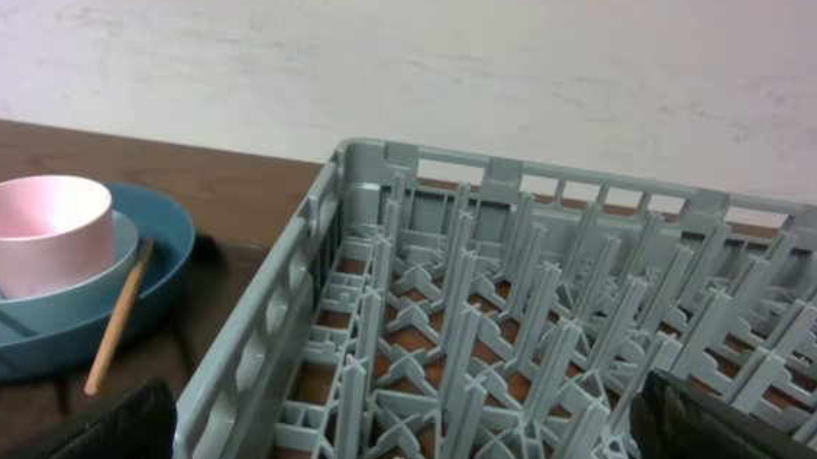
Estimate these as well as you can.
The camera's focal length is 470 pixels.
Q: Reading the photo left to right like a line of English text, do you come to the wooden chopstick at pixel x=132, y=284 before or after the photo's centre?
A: before
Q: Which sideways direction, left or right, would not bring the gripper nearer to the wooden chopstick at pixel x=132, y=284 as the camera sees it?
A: right
